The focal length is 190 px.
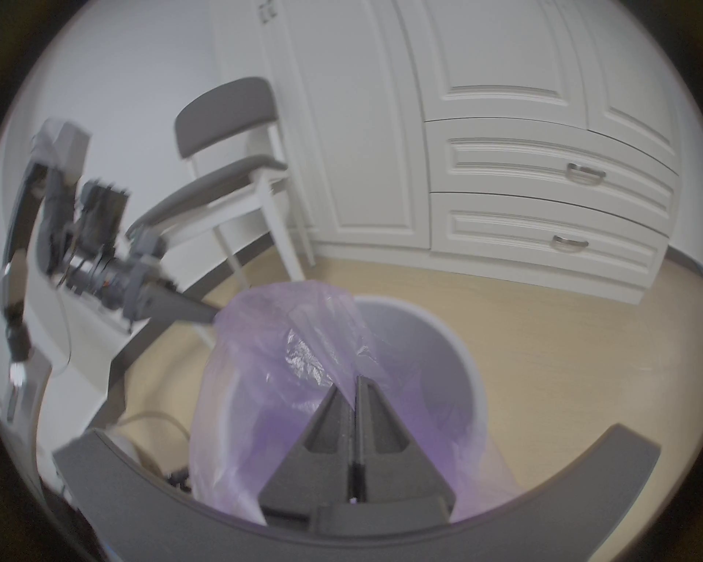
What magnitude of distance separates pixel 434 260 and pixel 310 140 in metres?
0.575

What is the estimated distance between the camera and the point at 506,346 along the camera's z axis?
1.115 ft

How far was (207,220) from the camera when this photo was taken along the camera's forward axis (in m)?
0.308

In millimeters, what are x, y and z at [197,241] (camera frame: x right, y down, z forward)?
(-801, -211, 805)

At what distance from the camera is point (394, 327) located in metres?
0.213

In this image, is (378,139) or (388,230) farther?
(388,230)

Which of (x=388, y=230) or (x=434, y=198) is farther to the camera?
(x=388, y=230)

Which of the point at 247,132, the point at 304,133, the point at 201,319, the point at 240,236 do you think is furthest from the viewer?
the point at 240,236

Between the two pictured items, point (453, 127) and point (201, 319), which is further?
point (453, 127)

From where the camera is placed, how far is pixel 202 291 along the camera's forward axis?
2.803 ft

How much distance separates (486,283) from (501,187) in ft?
0.934

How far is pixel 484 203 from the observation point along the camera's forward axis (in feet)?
1.316

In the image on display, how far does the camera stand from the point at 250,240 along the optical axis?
1067mm

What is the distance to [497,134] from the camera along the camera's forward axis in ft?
0.943

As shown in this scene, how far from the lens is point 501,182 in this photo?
34.7cm

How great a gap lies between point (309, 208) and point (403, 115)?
0.478 meters

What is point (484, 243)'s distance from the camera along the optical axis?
0.460m

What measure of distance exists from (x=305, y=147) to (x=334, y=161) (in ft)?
0.417

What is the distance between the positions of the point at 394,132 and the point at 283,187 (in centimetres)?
41.9

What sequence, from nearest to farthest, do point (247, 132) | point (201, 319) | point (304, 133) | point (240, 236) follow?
1. point (201, 319)
2. point (304, 133)
3. point (247, 132)
4. point (240, 236)

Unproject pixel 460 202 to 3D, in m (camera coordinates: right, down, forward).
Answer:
(0.285, -0.208, 0.434)

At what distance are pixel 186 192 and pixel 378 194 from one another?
492 mm

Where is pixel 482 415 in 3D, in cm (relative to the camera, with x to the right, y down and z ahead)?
(8.7, 9.0, 9.5)
